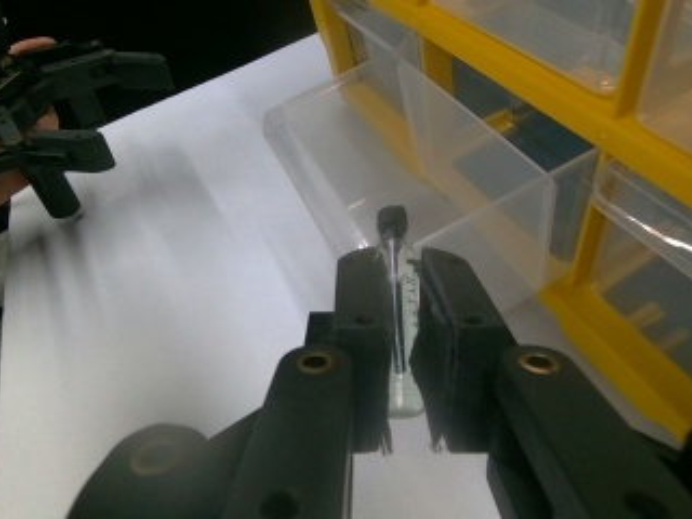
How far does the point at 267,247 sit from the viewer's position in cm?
31.8

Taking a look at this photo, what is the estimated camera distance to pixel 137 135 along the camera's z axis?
45.0 cm

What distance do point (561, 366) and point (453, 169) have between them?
19.7 cm

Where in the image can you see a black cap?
[392,223]

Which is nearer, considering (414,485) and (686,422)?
(686,422)

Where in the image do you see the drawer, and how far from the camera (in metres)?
(386, 141), 0.274 metres

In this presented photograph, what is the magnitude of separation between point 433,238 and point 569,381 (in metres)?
0.099

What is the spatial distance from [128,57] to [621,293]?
335 millimetres

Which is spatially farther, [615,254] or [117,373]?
[117,373]

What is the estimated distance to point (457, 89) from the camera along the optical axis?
0.267 meters

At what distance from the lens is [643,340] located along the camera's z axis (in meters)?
0.196

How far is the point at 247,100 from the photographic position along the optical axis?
0.444 m

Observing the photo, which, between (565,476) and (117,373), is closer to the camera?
(565,476)

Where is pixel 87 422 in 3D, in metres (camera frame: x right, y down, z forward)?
(-0.145, 0.092, 0.266)

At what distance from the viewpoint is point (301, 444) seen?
0.049 metres

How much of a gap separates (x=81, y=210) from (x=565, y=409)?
424 mm

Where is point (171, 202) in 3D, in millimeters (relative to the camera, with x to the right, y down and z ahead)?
(-137, -45, 373)

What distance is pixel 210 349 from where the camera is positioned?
277 millimetres

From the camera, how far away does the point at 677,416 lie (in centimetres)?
17.6
